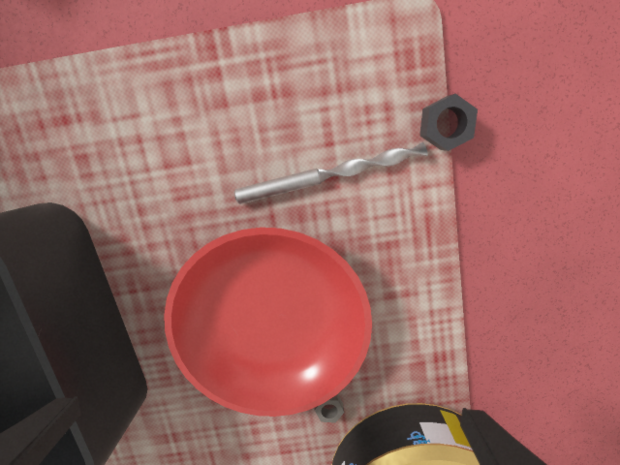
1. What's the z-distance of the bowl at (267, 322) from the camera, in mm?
~183 millimetres
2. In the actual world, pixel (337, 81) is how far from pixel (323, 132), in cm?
~2.1 centimetres
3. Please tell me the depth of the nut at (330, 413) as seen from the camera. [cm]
~19.6 centimetres
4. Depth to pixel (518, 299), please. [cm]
~18.7 centimetres
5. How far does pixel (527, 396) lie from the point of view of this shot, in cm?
~20.1 centimetres
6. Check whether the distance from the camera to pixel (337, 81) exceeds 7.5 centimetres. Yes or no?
yes
